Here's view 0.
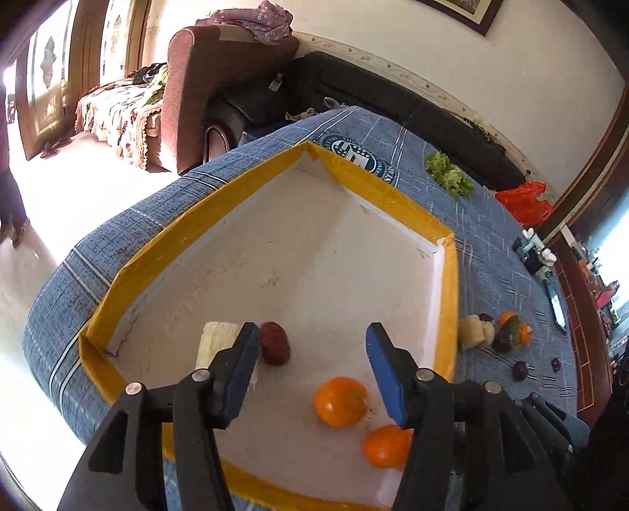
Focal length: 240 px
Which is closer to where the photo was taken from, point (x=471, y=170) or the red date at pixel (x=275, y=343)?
the red date at pixel (x=275, y=343)
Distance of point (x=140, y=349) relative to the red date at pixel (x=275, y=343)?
approximately 94 mm
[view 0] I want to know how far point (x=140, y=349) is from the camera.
approximately 124 mm
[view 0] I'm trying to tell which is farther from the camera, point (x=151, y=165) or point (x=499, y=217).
point (x=151, y=165)
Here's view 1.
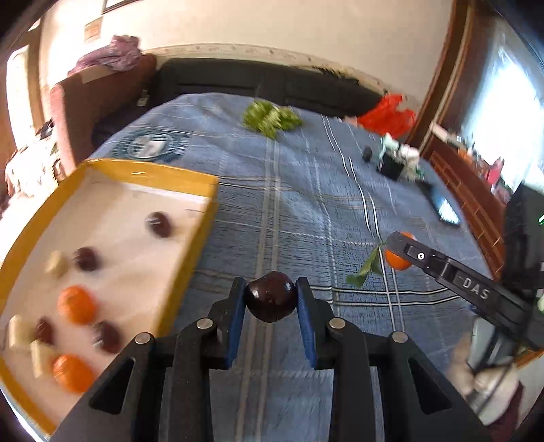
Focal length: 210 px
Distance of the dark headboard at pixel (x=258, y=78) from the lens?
approximately 1150 mm
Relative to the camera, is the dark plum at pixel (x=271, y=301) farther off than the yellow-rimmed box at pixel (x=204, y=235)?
no
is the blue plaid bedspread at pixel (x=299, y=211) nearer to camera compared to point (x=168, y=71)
yes
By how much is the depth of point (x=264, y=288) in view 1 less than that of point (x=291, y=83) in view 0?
1134 mm
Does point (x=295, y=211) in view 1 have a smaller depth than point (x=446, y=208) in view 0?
yes
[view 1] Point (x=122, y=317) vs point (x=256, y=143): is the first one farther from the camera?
no
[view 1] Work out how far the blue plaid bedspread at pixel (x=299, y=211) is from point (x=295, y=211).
approximately 5 mm
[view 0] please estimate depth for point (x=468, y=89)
approximately 1044 mm
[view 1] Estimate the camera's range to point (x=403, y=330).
approximately 181 mm
